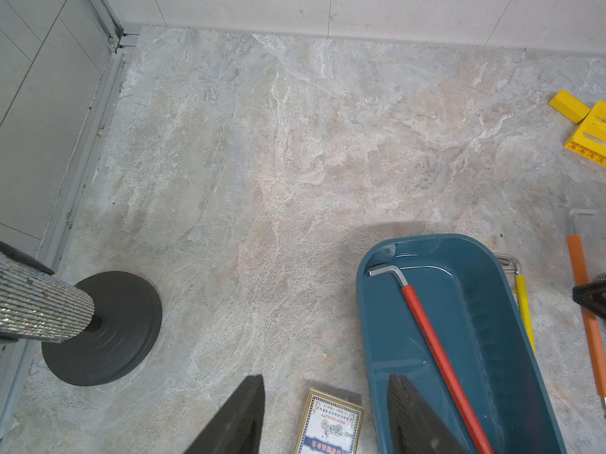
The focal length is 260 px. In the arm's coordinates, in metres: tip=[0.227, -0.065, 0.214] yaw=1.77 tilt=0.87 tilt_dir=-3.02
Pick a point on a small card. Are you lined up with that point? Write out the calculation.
Small card: pixel (331, 419)
Spot straight below the gripper: (311, 361)
Offset right in the image ≈ 0.022 m
Offset up in the image ≈ -0.049 m
Image right, in the arm's axes = (cos(yaw), sin(yaw)) = (cos(1.77), sin(1.77)) = (-0.198, 0.980)
Image up, in the arm's axes = (-sin(yaw), cos(yaw)) = (-0.980, -0.198)
Move = offset right * image right + offset up * image up = 0.022 * (-0.198, 0.980) + (-0.049) * (-0.980, -0.198) = (0.044, 0.031) m
Goal = tip + move = (0.227, -0.065) + (0.044, 0.031) = (0.271, -0.034) m
Distance to move = sqrt(0.044^2 + 0.031^2) = 0.054 m
Lined up (within 0.02 m)? 0.054 >= 0.02, so no
